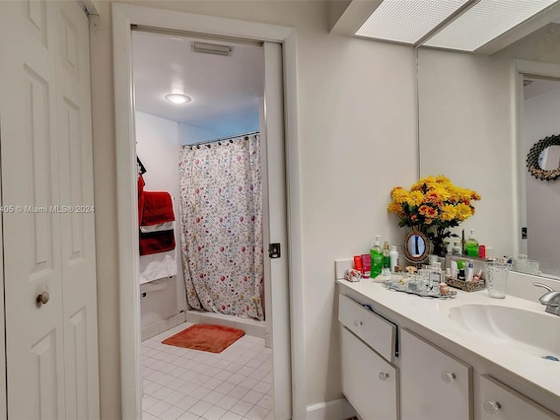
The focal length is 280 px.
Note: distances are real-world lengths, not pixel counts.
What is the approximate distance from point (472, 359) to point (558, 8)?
1318 millimetres

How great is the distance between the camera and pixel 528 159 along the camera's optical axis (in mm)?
1158

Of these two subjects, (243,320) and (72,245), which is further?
(243,320)

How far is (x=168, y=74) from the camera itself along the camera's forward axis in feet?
6.63

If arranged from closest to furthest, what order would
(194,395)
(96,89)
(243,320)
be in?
(96,89), (194,395), (243,320)

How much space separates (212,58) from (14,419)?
75.2 inches

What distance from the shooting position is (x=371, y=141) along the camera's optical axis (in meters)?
1.58

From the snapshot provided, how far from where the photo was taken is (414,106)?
164 cm

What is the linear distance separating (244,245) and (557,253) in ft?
7.51

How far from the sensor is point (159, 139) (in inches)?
114

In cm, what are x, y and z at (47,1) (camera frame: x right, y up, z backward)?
(-77, 69, -94)

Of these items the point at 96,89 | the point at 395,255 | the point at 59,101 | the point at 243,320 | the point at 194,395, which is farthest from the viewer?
the point at 243,320

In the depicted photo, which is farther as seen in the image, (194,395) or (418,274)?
(194,395)

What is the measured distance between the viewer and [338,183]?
1534mm

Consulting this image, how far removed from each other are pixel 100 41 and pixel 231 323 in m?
2.47

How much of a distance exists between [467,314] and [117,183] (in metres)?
1.57

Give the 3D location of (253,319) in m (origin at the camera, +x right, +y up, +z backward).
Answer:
(-0.26, -1.09, -2.78)

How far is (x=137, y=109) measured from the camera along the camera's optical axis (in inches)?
105

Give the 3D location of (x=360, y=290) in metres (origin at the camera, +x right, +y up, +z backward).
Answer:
(0.38, -0.38, -1.31)

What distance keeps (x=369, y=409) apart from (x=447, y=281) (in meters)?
0.69

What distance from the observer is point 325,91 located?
1.51 metres

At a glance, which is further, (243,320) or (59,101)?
(243,320)

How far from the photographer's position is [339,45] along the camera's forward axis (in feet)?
5.04
